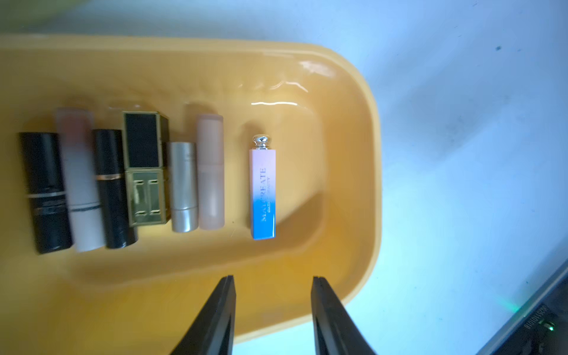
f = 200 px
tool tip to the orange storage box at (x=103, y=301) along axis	0.034 meters
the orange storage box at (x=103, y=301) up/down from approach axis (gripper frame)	down: 0.064 meters
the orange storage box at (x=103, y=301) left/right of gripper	left
